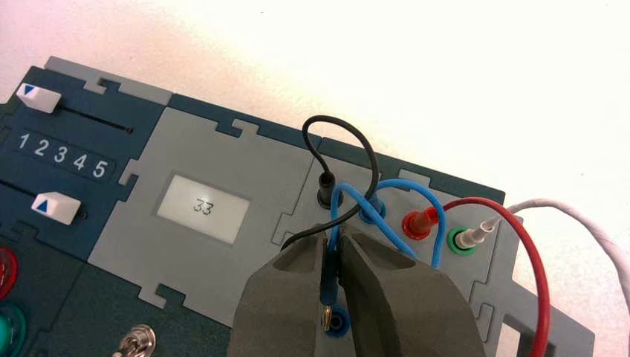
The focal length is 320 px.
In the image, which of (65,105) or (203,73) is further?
(203,73)

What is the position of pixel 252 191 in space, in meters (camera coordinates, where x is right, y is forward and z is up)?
(-0.034, 0.177, -0.008)

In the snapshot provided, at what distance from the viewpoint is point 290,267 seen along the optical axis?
0.297ft

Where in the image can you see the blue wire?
[406,183]

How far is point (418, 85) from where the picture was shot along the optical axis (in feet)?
0.927

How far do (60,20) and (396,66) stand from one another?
0.370 m

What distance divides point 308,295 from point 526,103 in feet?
0.923

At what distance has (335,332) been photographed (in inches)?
5.94

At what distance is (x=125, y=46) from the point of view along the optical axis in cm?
32.9

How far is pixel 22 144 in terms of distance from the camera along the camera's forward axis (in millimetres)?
200

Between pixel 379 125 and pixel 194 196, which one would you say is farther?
pixel 379 125

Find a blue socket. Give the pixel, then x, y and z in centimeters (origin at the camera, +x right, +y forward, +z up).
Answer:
(338, 320), at (1.2, 15.2, -7.0)

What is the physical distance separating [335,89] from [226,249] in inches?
7.14

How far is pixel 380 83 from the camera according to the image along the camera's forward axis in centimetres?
28.7

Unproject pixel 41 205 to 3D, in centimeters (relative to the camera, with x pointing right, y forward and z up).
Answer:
(-14.9, 17.1, -1.6)

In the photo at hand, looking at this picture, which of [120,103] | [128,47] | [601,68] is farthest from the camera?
[128,47]

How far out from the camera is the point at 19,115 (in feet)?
0.673

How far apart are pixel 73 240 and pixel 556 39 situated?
0.404 metres

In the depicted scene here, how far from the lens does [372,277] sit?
0.086m
